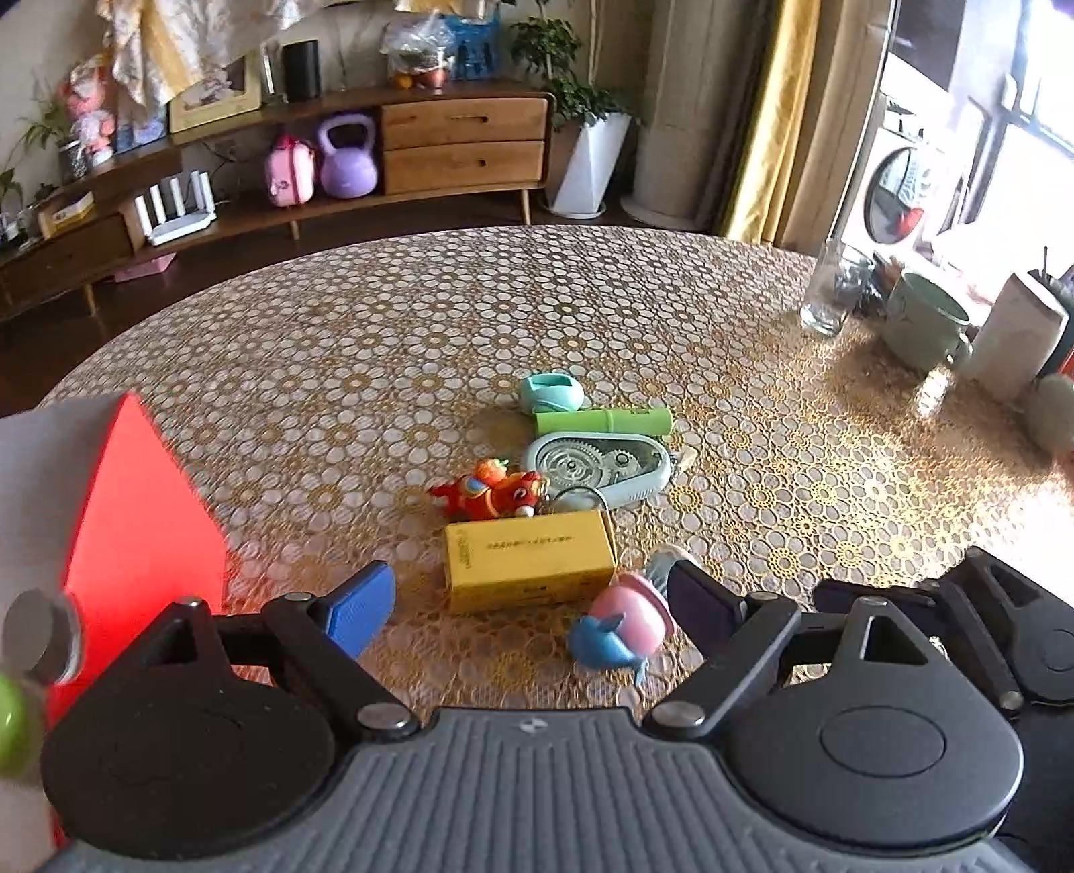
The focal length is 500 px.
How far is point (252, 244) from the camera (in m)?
1.445
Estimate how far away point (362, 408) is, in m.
0.295
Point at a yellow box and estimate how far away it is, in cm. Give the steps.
Location: (546, 559)
Opposite edges: (446, 569), (612, 552)
Size in pixels = sqrt((612 - 446)**2 + (569 - 552)**2) = 167 px
True size ~ 6.8 cm
Depth = focal length * true size / size in pixels = 500 * 6.8 / 167 = 20.4 cm
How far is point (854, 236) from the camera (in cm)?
152.7
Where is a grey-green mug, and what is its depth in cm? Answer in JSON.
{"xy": [926, 322], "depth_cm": 34.2}
